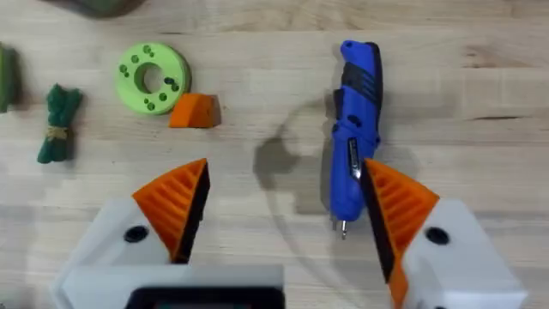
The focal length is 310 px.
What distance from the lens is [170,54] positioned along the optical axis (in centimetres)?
37.7

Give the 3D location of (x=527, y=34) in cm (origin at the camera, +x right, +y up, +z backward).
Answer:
(28.7, 13.2, -36.1)

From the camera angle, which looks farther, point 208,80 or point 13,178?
point 13,178

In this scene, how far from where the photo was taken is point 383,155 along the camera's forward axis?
38.4cm

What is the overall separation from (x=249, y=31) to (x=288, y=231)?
10.07 inches

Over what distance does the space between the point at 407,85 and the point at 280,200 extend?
0.683 ft

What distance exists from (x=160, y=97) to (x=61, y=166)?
175 mm

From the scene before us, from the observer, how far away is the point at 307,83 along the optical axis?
0.39 meters

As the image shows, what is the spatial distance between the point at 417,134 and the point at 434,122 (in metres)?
0.02

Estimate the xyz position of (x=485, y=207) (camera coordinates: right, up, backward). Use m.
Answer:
(0.249, -0.070, -0.378)

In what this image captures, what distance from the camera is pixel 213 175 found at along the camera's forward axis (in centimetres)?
40.3

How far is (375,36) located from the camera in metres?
0.38

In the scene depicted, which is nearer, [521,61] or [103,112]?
[521,61]

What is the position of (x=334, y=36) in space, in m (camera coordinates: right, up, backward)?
(0.068, 0.136, -0.379)

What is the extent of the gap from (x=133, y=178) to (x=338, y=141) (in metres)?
0.27

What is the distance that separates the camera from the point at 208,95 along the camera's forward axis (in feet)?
1.23

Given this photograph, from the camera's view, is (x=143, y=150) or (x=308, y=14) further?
(x=143, y=150)

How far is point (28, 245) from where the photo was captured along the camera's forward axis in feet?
1.42

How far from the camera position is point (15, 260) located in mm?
437

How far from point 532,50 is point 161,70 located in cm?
44.2

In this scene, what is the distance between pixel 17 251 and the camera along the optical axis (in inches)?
17.15
